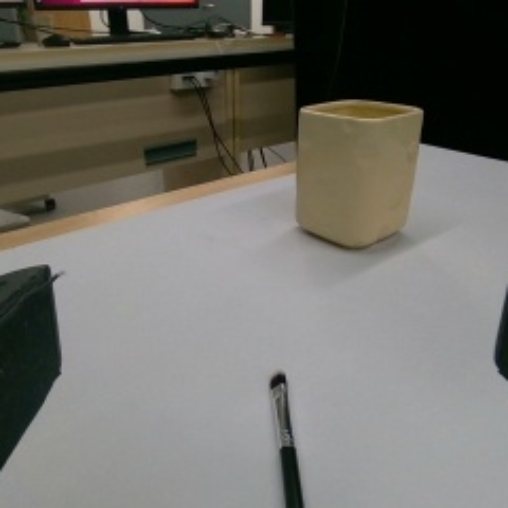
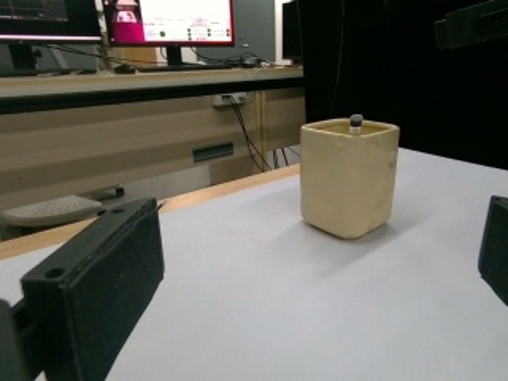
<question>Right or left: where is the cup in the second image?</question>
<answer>right</answer>
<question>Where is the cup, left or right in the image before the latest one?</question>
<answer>right</answer>
